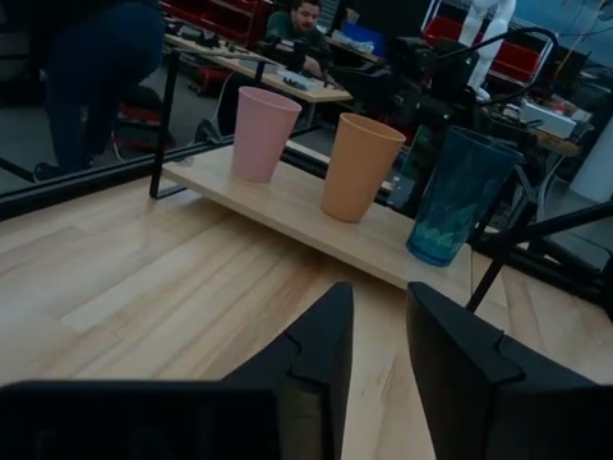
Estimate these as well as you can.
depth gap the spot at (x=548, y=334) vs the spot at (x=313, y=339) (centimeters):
47
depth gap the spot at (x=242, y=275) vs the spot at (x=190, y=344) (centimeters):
10
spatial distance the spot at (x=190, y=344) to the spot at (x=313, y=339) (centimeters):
30
